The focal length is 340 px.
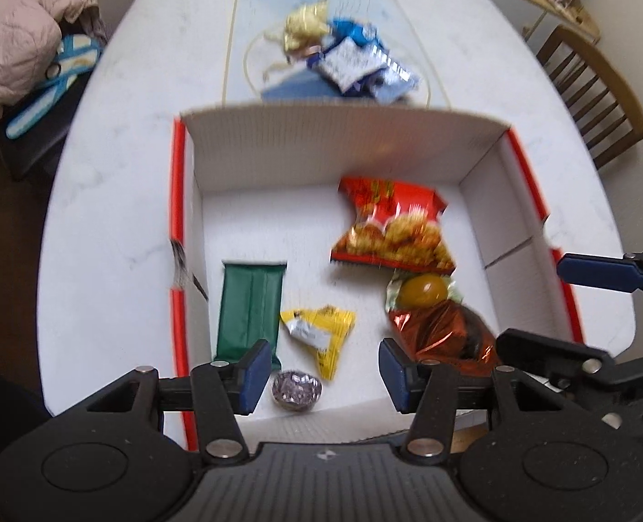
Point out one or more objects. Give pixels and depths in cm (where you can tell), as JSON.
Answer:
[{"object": "white cardboard box", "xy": [329, 143], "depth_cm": 27.2}, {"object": "shiny red wrapper", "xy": [444, 331], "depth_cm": 22.7}, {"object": "round amber sweet", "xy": [423, 290], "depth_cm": 28.2}, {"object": "yellow triangular packet", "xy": [322, 335], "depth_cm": 25.0}, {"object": "pink jacket", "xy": [17, 37]}, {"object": "red snack bag", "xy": [393, 225], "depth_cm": 26.0}]

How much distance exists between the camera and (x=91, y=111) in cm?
32.3

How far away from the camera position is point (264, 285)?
0.279m

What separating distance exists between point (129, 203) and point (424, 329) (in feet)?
0.946

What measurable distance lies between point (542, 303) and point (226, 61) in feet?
1.470

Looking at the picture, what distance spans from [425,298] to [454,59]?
16.86 inches

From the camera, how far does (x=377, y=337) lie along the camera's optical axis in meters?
0.291

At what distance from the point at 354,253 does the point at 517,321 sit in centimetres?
17.2

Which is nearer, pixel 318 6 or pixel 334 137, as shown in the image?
pixel 334 137

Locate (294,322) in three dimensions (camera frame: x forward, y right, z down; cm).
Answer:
(25.7, -2.1, 4.6)

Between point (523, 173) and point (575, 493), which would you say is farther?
point (523, 173)

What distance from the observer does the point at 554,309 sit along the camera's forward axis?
23.4 cm

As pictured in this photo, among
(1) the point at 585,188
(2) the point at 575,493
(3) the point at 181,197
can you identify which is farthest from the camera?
(1) the point at 585,188

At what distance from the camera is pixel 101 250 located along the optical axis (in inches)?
10.83

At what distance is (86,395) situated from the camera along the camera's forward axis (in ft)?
0.757

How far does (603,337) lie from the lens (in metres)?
0.341

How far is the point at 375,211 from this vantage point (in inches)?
10.40

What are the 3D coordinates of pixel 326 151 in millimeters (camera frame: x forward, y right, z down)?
(280, 4, -93)
